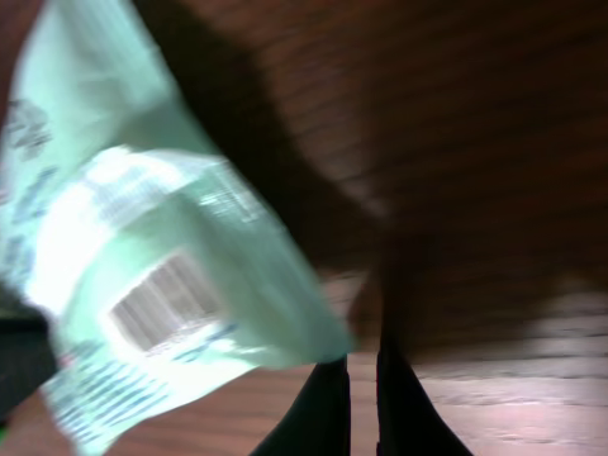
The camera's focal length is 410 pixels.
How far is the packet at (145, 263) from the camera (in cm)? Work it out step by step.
Actual size ≈ 8.7 cm
Endpoints: (31, 33), (209, 392)
Size in the image = √((209 - 31)² + (392 - 33)²) = 401 px
Depth = focal length · actual size / size in the image = 410 · 8.7 / 401 = 8.9 cm
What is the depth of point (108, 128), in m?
0.083
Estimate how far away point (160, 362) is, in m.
0.085
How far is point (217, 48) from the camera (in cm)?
8.3
